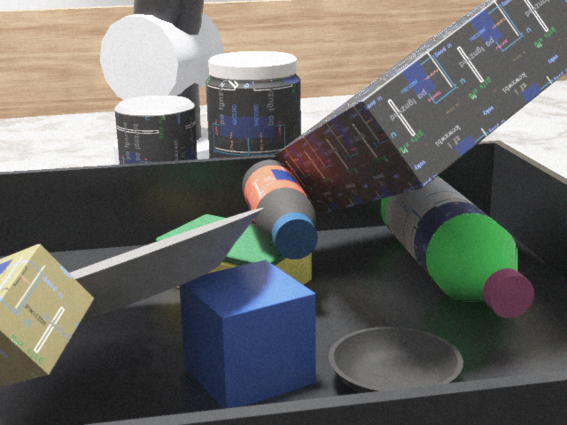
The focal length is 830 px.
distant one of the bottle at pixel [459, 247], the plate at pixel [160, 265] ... The bottle
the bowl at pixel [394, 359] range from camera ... 51.8 centimetres
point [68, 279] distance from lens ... 38.6 centimetres
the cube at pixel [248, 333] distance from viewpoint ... 46.5 centimetres
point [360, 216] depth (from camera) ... 75.1 centimetres
